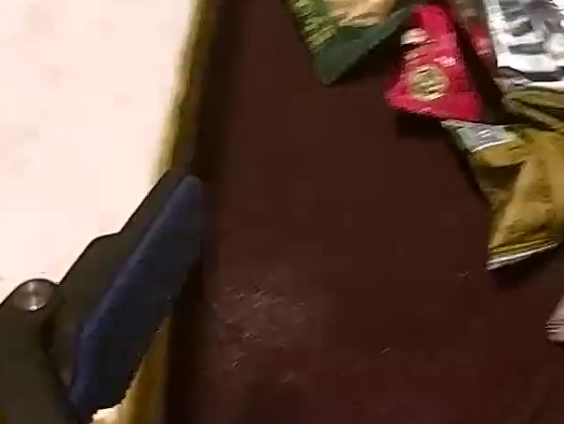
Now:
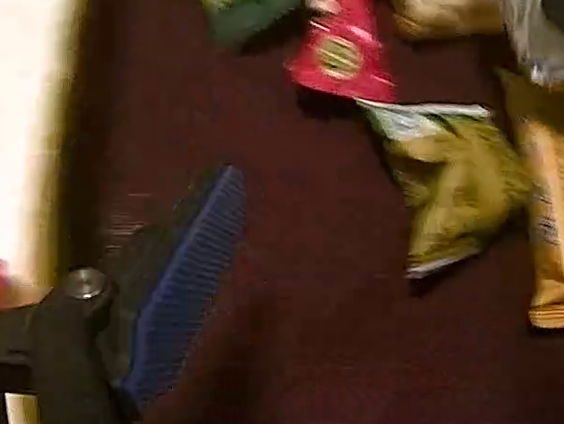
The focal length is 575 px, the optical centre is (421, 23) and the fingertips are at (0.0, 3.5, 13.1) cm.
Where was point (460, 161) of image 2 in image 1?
[531, 163]
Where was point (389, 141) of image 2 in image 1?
[470, 153]
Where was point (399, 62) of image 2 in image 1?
[482, 84]
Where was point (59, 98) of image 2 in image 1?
[175, 125]
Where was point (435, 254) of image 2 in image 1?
[510, 247]
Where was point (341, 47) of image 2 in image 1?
[430, 73]
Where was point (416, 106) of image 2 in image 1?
[496, 121]
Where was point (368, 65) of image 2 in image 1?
[454, 88]
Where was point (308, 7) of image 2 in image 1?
[403, 43]
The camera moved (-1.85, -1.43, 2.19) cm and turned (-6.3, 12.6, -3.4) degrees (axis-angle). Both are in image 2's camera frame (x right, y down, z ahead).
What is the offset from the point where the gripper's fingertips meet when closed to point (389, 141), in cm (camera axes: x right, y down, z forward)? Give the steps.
In image 1: (470, 153)
Lens distortion: small
Corrected for the turn = (470, 153) rotated by (6.3, -12.6, 3.4) degrees = (337, 87)
Disparity in y = 87 - 141 = -54 px
Pixels from centre = 87 - 23 = 64 px
Depth = (focal length * move down - pixels from centre * move ahead) / disparity = (575 * (-1.43) - 64 * 2.19) / (-54) = (-822.25 - 140.16) / (-54) = -962.41 / (-54) = 17.8 cm
Right of the camera = (x - centre x) * depth / focal length = (389 - 421) * 17.8 / 575 = -1.0 cm
Down from the camera = (y - centre y) * depth / focal length = (141 - 23) * 17.8 / 575 = 3.7 cm
From the fingertips = (right, down, depth) - fingertips = (-1.0, 3.7, 17.8) - (0.0, 3.5, 13.1) = (-1.0, 0.2, 4.7) cm
Between the fingers? no
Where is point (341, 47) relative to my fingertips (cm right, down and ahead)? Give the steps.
In image 1: (430, 73)
Lens distortion: small
Corrected for the turn = (430, 73) rotated by (6.3, -12.6, 3.4) degrees = (301, 6)
Disparity in y = 6 - 47 = -41 px
Pixels from centre = 6 - 23 = -17 px
Depth = (focal length * move down - pixels from centre * move ahead) / disparity = (575 * (-1.43) - (-17) * 2.19) / (-41) = (-822.25 - (-37.23)) / (-41) = -785.02 / (-41) = 19.1 cm
Right of the camera = (x - centre x) * depth / focal length = (341 - 421) * 19.1 / 575 = -2.7 cm
Down from the camera = (y - centre y) * depth / focal length = (47 - 23) * 19.1 / 575 = 0.8 cm
From the fingertips = (right, down, depth) - fingertips = (-2.7, 0.8, 19.1) - (0.0, 3.5, 13.1) = (-2.7, -2.7, 6.0) cm
Between the fingers? no
